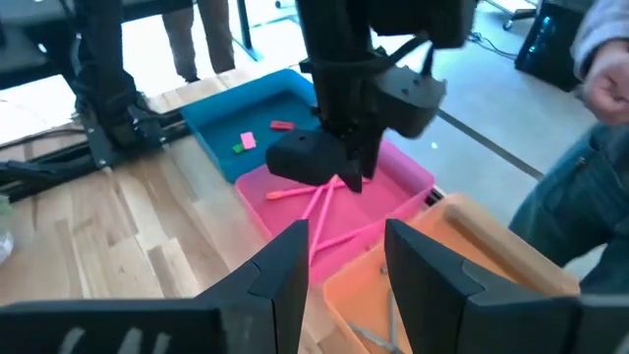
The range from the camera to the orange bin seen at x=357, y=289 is 43.6 centimetres.
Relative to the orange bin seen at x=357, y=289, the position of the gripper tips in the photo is higher.
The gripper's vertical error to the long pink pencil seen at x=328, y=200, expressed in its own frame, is 16.6 centimetres down.
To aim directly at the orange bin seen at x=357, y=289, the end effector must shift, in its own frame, down.
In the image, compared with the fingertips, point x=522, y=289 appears lower.
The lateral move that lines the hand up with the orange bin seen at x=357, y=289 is 3.9 centimetres right.
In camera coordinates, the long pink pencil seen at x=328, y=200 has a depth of 53.2 centimetres.
